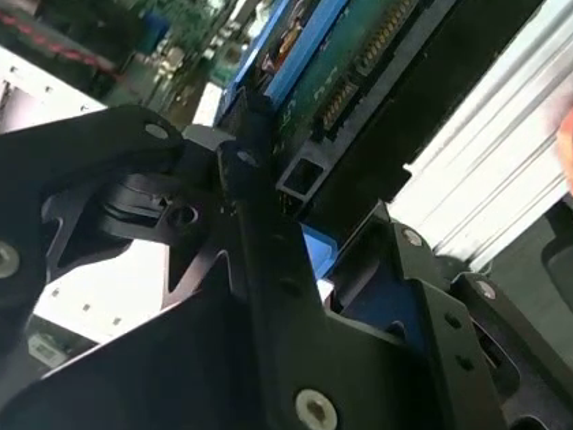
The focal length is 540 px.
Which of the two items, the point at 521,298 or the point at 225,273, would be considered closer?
the point at 225,273

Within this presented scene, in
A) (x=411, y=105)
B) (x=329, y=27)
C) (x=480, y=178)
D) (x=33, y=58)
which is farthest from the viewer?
(x=480, y=178)

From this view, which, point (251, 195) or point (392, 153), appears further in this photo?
point (392, 153)

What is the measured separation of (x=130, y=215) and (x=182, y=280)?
0.016 metres

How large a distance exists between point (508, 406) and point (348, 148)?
60 millimetres

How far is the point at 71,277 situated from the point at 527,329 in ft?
1.962

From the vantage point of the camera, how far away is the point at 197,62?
16.90 inches

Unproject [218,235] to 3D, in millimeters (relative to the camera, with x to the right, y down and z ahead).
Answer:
(-12, 4, 96)

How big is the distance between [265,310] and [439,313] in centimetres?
3.6

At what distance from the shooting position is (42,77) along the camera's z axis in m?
0.300

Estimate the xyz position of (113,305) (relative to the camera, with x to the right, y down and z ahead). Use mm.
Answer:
(-206, 107, 648)

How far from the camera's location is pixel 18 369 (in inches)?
2.64

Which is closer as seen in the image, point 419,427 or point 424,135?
point 419,427

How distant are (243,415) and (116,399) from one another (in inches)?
0.60

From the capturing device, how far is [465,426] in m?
0.075

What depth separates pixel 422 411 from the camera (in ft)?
0.266

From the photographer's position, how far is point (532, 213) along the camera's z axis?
56.3 centimetres

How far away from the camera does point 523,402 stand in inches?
4.07

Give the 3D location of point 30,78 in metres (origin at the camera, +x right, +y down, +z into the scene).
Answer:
(-0.147, -0.078, 0.300)

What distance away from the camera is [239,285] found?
0.081 m

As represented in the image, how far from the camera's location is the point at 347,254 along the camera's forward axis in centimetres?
13.1

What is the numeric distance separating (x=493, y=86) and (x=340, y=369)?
469 millimetres

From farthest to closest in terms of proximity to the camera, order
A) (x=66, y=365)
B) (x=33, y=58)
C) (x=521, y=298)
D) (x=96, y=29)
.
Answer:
(x=521, y=298)
(x=96, y=29)
(x=33, y=58)
(x=66, y=365)
